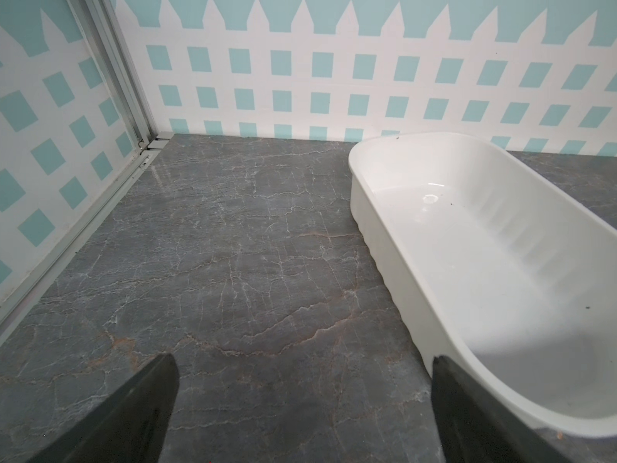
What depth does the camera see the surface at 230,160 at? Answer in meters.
Its depth is about 0.357 meters.
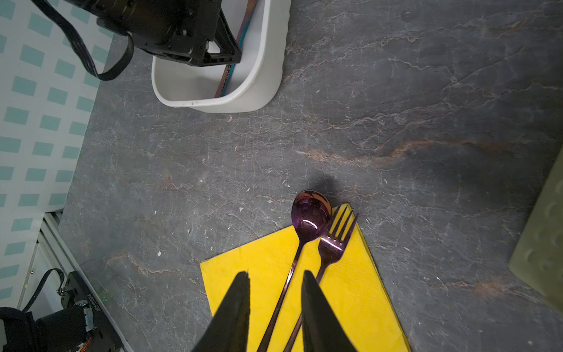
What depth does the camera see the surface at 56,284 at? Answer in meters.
Its depth is about 0.447 meters.
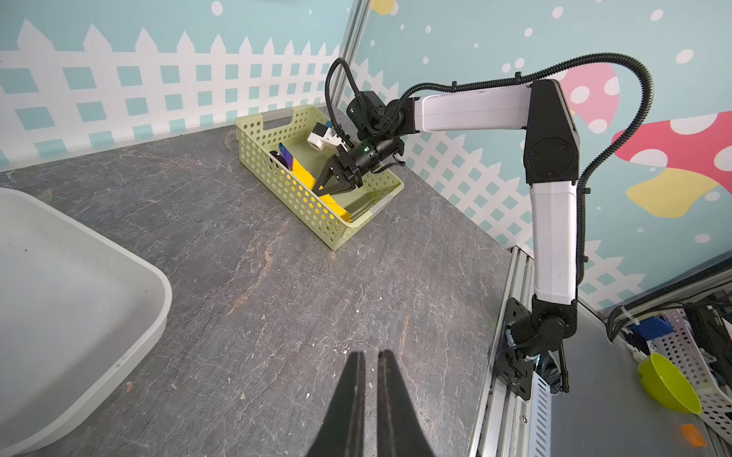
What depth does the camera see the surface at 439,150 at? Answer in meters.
Its depth is about 0.762 meters.
